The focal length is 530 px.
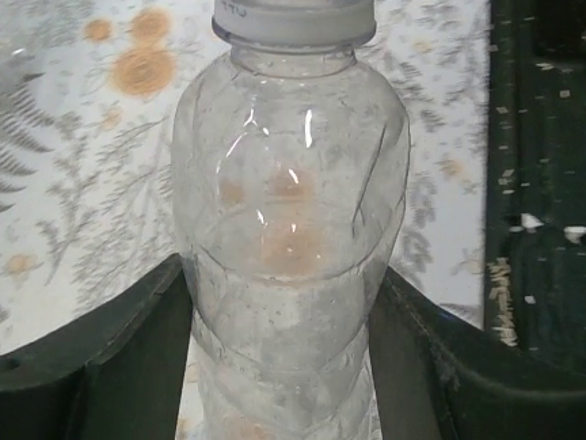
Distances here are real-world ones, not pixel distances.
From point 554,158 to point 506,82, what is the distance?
0.062m

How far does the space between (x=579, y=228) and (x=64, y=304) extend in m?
0.301

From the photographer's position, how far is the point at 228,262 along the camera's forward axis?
114 mm

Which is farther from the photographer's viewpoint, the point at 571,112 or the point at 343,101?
the point at 571,112

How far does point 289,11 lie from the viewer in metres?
0.091

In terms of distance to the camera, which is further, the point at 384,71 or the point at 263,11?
the point at 384,71

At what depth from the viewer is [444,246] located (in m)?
0.307

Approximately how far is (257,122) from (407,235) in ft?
0.729

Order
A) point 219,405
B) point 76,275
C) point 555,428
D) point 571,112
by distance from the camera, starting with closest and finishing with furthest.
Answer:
point 555,428
point 219,405
point 76,275
point 571,112

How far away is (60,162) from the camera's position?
0.341 m

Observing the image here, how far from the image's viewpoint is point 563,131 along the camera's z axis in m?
0.337

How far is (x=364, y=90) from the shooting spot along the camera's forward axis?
4.15 inches

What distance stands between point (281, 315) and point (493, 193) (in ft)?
0.802

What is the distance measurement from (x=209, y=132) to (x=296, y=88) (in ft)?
0.067

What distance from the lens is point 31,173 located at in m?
0.339

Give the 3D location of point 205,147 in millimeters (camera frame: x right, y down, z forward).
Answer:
(-18, -15, 109)

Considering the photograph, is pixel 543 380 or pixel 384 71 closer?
pixel 543 380

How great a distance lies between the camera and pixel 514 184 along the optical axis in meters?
0.327

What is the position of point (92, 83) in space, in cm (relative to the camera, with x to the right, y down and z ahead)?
(-14.0, -9.5, 36.6)

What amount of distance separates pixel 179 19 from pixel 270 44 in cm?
32.5

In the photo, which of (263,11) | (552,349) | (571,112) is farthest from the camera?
(571,112)

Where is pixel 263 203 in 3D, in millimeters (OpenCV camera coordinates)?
(-6, -3, 106)

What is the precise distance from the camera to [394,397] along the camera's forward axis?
11.0 cm
